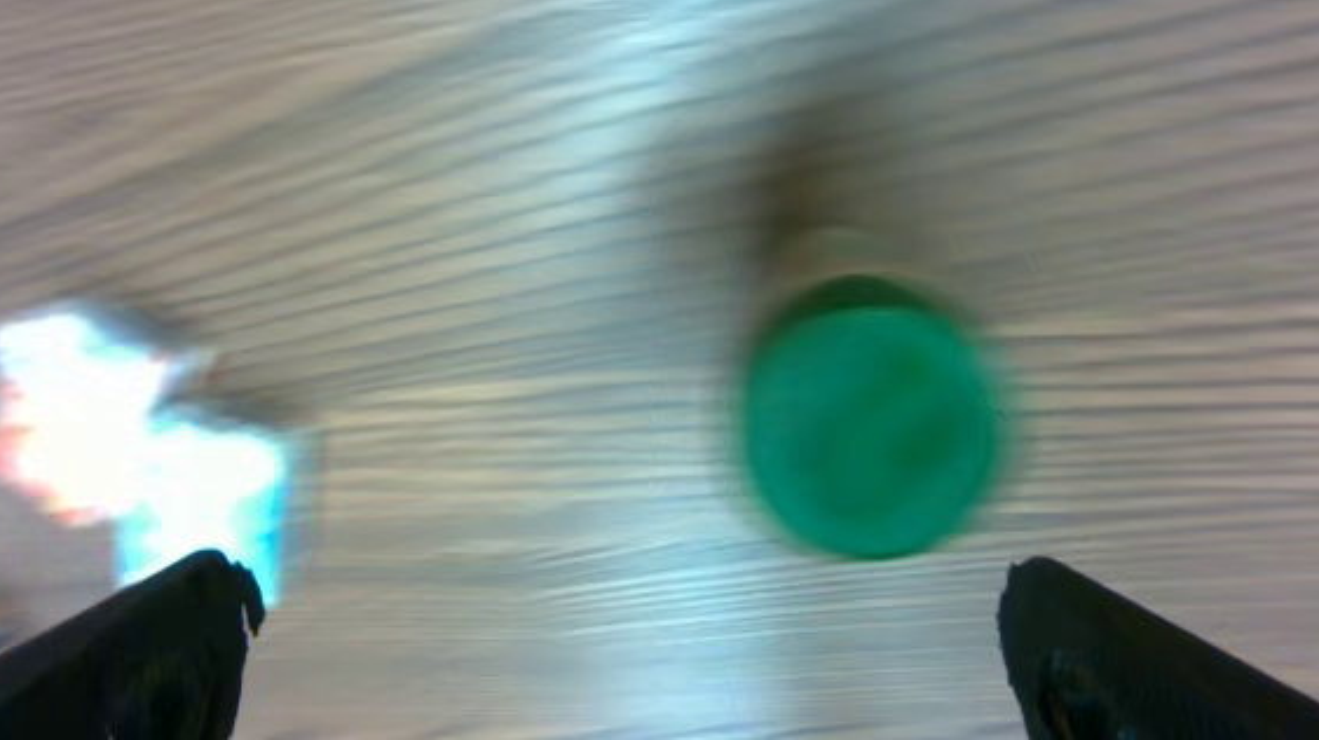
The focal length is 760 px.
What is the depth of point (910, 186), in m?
0.23
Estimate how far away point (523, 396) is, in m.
0.28
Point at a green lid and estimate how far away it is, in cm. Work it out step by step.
Pixel: (870, 420)
Opposite edges: (792, 530), (942, 315)
Size in the image = sqrt((942 - 792)^2 + (530 - 315)^2) = 262 px
Real size ≈ 5.8 cm
Distance from the camera = focal length * real size / size in the image = 760 * 5.8 / 262 = 16.8 cm
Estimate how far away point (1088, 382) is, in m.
0.24
